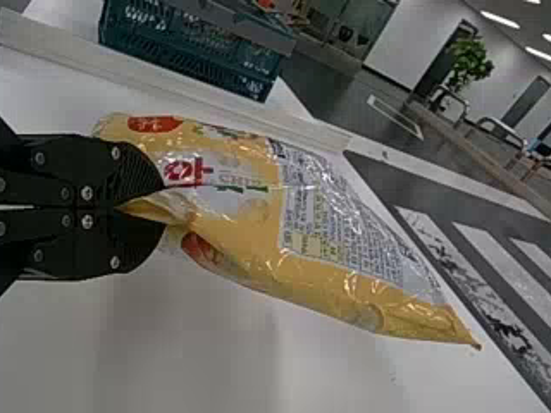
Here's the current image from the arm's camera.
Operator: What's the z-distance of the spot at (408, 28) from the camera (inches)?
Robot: In this image, the depth of the spot at (408, 28) is roughly 346.3 inches.
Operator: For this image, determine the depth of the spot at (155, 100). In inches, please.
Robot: The distance from the camera to the spot at (155, 100) is 22.7 inches.
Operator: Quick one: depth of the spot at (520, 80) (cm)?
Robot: Seen from the camera, the spot at (520, 80) lies at a depth of 1017.8 centimeters.
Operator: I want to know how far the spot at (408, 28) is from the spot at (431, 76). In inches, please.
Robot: A string stretched from the spot at (408, 28) to the spot at (431, 76) would measure 53.9 inches.
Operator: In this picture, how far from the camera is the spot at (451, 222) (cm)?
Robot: Looking through the camera, the spot at (451, 222) is about 327.1 centimeters away.
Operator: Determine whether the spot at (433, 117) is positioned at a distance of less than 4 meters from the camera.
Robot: no
